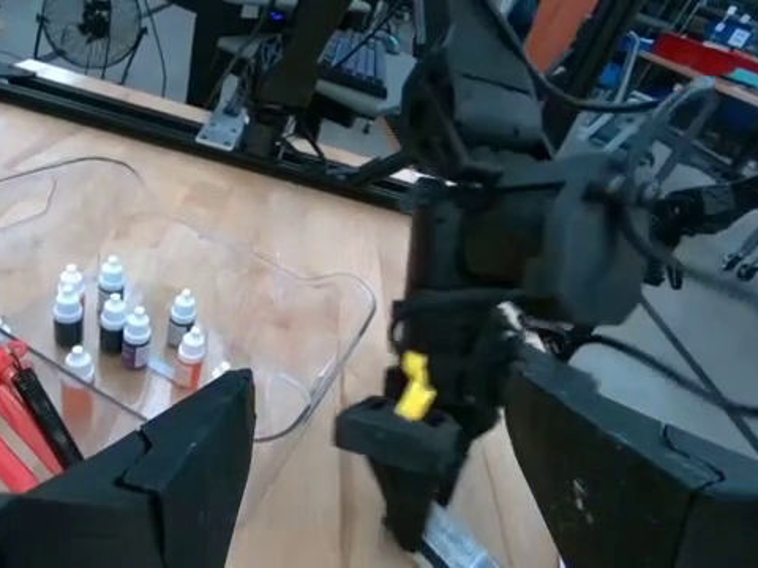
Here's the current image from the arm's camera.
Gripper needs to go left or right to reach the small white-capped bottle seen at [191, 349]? left
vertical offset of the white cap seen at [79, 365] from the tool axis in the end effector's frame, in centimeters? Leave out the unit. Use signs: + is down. 11.4
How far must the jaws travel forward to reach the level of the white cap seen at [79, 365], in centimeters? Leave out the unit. 21.6
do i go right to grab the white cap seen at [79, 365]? No
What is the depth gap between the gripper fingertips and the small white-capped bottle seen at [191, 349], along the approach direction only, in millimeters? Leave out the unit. 234
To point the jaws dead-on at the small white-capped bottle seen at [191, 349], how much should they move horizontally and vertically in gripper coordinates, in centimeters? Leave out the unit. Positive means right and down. -10.9, 11.1
